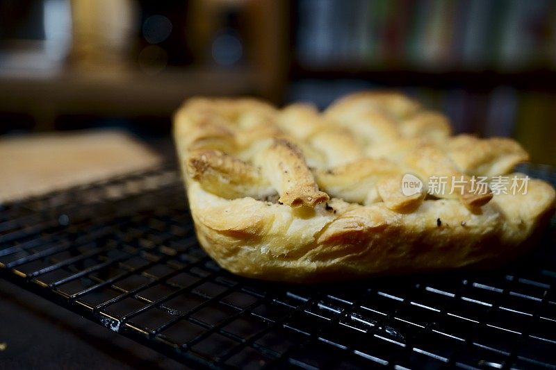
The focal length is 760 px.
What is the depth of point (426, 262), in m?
0.293
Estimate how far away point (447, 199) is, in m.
0.297
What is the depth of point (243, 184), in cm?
30.3
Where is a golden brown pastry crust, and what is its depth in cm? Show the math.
Position in the image: (346, 189)
Endpoints: (185, 173), (552, 212)
Size in the image = sqrt((552 - 185)^2 + (212 - 173)^2) = 369 px
True size: about 14.5 cm
Distance from the camera = focal length * true size / size in the image = 760 * 14.5 / 369 = 29.9 cm
